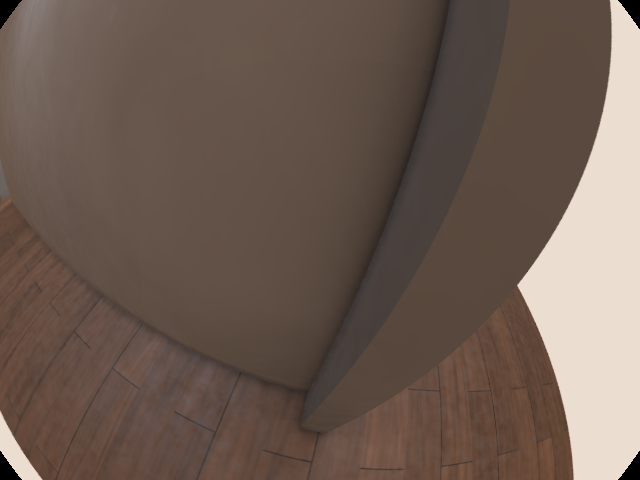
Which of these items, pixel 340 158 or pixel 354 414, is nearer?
pixel 340 158

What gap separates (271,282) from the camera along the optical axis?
334 mm

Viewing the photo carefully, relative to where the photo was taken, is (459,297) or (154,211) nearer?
(459,297)

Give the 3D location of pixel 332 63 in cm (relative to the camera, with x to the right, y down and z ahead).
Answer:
(1.1, -15.8, 16.4)

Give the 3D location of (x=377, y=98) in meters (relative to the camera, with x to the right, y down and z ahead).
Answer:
(0.051, -0.127, 0.176)

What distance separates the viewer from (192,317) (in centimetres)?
47.3

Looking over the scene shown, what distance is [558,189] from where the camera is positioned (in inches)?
2.99

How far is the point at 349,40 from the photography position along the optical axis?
5.84 inches

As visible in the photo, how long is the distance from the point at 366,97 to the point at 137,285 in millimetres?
654

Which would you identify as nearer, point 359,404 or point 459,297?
point 459,297

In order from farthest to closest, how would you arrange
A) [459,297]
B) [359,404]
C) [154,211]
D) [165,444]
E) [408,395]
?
[408,395], [165,444], [154,211], [359,404], [459,297]

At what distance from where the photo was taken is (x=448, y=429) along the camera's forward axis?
0.51m

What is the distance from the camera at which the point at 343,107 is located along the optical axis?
186 millimetres

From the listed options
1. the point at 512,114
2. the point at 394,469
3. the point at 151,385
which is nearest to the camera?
the point at 512,114

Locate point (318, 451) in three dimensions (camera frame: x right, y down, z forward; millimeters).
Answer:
(-4, 592, 454)

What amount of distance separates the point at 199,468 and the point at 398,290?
711mm

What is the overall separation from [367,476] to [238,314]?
0.60 meters

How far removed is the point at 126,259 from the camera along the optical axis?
41.6cm

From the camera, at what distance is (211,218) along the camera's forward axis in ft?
0.95

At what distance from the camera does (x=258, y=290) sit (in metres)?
0.35

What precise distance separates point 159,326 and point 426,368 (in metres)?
0.77

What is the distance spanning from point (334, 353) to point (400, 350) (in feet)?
0.66

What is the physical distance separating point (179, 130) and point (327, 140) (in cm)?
18.4
